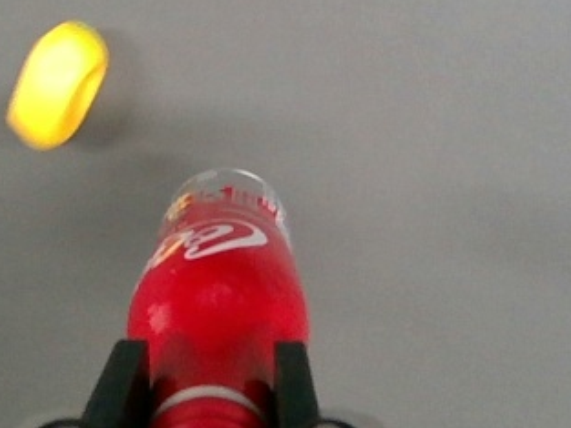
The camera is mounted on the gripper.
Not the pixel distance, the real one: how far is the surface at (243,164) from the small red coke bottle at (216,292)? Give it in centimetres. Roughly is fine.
31 centimetres
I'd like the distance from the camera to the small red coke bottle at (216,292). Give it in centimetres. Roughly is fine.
17 centimetres
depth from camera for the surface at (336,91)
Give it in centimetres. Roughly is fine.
46 centimetres
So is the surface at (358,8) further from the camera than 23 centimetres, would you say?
Yes
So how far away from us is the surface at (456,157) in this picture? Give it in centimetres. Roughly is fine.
48 centimetres
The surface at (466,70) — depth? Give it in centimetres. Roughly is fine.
46 centimetres
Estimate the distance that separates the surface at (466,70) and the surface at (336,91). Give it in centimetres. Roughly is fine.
9 centimetres
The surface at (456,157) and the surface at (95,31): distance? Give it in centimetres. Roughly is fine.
25 centimetres
